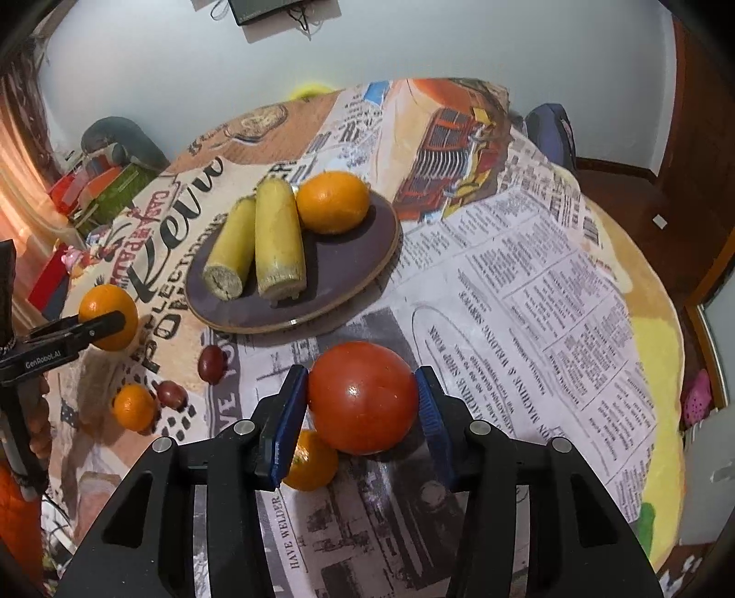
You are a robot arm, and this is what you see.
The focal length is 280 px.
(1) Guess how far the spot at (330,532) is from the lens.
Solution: Its depth is about 11.2 centimetres.
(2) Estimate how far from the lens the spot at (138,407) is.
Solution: It's about 15.2 centimetres away.
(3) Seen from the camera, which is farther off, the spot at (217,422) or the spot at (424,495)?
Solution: The spot at (217,422) is farther.
